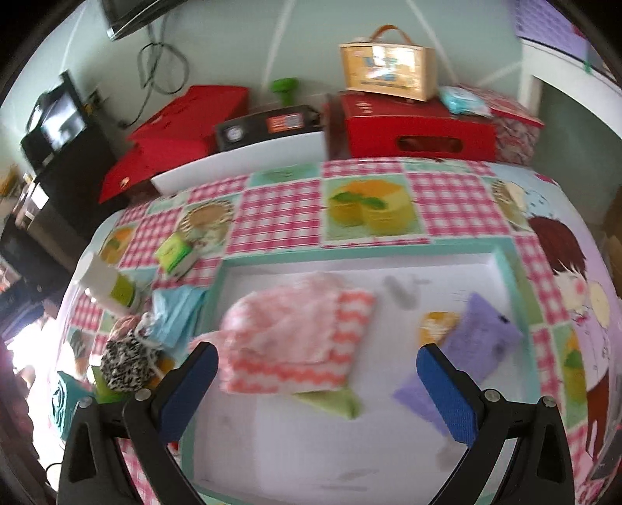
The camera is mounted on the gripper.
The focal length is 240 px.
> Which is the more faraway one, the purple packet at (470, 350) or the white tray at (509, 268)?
white tray
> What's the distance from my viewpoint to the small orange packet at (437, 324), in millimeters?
168
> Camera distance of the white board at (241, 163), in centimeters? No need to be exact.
40
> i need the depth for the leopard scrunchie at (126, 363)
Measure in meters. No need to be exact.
0.18
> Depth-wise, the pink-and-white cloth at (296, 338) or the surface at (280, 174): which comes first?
pink-and-white cloth at (296, 338)
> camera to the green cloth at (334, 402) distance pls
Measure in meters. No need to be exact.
0.16
